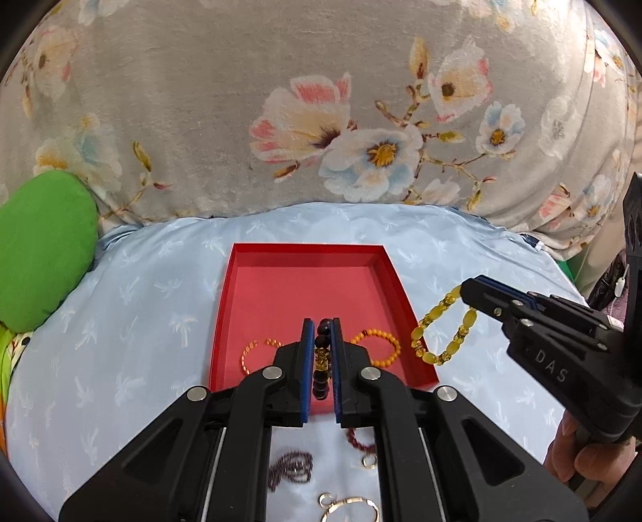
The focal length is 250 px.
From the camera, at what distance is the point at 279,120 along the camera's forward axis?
37.1cm

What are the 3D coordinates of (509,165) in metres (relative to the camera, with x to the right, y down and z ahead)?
(0.507, -0.258, 0.486)

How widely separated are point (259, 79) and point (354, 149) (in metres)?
0.23

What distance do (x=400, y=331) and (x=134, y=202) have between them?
1.864ft

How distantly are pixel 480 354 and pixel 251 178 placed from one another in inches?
20.23

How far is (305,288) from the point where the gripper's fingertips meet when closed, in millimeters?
244

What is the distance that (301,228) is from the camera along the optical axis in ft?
1.47

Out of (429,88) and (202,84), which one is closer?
(202,84)

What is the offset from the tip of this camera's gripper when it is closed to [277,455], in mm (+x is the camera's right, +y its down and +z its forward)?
(-45, 164, 60)

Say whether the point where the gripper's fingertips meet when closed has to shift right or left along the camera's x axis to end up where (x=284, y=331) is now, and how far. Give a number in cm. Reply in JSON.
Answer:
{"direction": "left", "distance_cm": 4.8}

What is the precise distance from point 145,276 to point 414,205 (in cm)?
59.3

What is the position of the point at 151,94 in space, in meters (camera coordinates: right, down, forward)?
(-0.277, -0.271, 0.261)

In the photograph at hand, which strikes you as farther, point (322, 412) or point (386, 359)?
point (386, 359)

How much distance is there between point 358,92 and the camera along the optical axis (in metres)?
0.35

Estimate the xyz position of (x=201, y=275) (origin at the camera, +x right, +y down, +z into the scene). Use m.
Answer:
(-0.189, 0.023, 0.356)

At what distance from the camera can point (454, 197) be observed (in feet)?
1.92

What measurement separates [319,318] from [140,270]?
1.027 feet

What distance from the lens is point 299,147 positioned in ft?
1.39

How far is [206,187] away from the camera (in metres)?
0.44

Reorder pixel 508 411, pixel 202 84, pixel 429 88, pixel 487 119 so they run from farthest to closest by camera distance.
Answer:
pixel 487 119 → pixel 429 88 → pixel 202 84 → pixel 508 411

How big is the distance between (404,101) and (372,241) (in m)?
0.27

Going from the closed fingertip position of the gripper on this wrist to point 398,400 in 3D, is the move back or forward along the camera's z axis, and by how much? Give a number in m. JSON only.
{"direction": "back", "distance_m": 0.071}

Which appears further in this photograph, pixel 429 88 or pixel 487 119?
pixel 487 119

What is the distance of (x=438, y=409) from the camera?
0.177 feet

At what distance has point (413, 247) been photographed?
45.7cm

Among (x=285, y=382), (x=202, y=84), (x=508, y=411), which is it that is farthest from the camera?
(x=202, y=84)

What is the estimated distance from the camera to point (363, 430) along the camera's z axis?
221 millimetres
